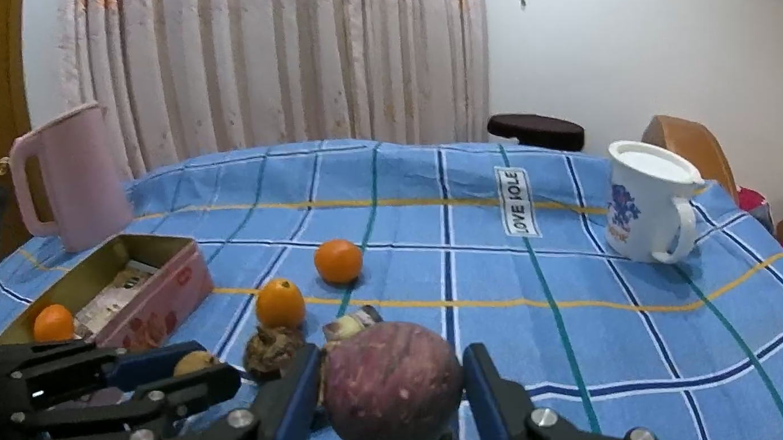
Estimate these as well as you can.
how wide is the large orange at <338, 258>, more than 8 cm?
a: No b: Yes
a
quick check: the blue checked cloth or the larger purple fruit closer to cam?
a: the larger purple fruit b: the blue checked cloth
a
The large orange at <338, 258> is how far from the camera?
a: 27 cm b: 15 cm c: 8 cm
a
